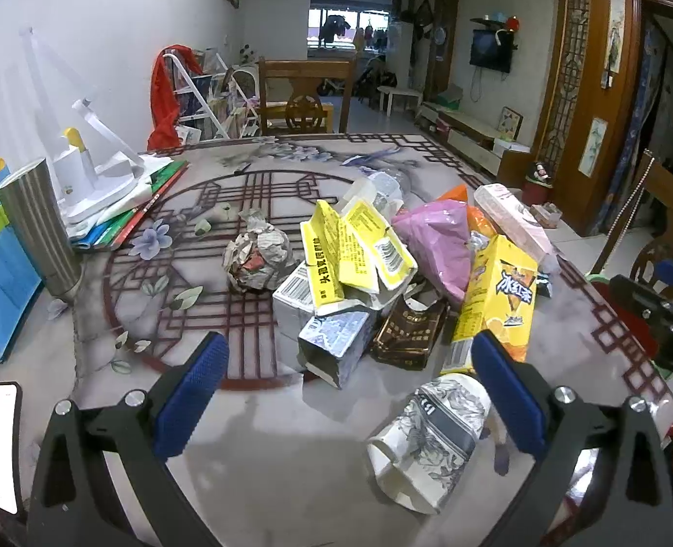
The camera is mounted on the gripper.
The point at (240, 32) appears at a camera distance of 8.0 feet.
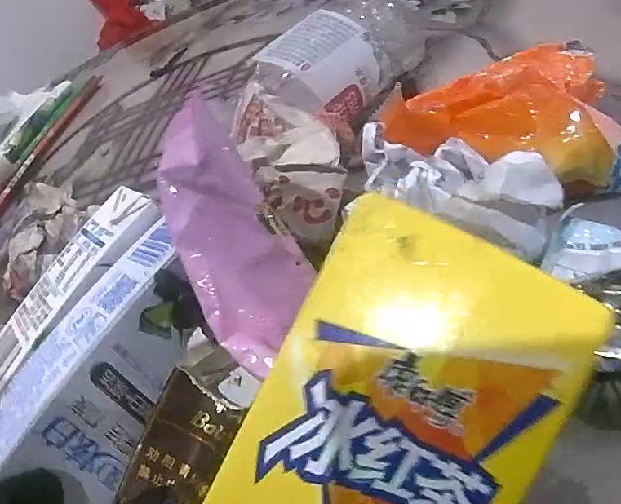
The point at (26, 345) appears at a camera distance of 0.6 feet.
